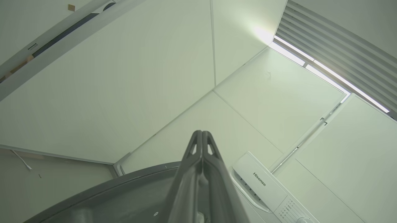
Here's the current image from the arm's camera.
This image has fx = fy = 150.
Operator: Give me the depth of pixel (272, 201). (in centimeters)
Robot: Somewhere near 40.5 centimeters.
